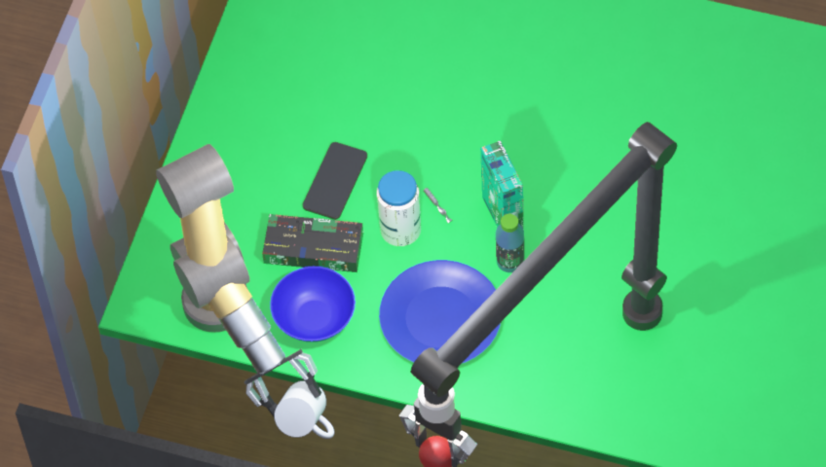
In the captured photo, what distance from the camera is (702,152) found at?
5591 mm

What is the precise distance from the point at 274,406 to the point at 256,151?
1.957 feet

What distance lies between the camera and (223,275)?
5143mm

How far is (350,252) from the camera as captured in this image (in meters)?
5.472

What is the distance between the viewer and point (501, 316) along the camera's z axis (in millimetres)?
4872

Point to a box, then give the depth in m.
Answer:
(313, 242), 5.484 m

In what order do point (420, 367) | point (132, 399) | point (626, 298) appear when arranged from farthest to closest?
point (132, 399) → point (626, 298) → point (420, 367)

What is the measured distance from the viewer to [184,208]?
5.065 m

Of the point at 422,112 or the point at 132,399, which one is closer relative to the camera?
the point at 422,112

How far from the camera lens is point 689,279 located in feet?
17.913

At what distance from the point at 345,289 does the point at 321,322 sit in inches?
2.76

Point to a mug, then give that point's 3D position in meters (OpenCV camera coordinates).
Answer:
[302, 413], at (-0.182, 0.296, 5.177)

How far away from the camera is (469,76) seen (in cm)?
569.1

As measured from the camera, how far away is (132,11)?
216.09 inches

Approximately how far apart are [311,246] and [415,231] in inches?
7.24

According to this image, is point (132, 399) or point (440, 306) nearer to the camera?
point (440, 306)

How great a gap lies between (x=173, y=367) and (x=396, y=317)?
96.0 centimetres

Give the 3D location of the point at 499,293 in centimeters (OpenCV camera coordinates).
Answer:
(13.4, 9.3, 487.8)

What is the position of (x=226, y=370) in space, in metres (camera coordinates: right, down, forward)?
(-0.372, 0.273, 6.264)
